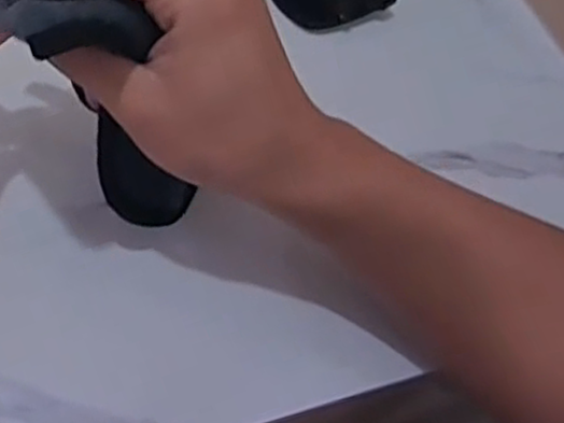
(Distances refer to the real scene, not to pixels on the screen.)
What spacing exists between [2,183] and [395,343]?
0.698 ft

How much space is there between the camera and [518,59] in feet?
1.693

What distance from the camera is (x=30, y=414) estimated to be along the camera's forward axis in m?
0.333

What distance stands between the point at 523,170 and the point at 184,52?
23.7cm

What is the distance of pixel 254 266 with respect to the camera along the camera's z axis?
1.299 feet

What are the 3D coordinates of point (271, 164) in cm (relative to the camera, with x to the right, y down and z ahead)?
(-0.6, -1.8, 31.3)

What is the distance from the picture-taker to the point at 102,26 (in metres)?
0.275

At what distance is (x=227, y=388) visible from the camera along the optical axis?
417mm

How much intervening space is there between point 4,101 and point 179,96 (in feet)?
0.543

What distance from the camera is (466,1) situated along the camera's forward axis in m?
0.523

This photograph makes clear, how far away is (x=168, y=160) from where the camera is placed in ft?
1.044

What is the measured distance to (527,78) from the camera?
1.684 ft

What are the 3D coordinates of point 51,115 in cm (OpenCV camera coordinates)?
(-13.1, -5.5, 42.1)

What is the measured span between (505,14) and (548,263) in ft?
0.712

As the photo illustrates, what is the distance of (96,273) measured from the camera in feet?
1.325

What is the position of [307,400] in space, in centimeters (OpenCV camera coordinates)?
(1.1, 10.0, 41.5)

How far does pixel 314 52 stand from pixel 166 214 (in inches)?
6.46
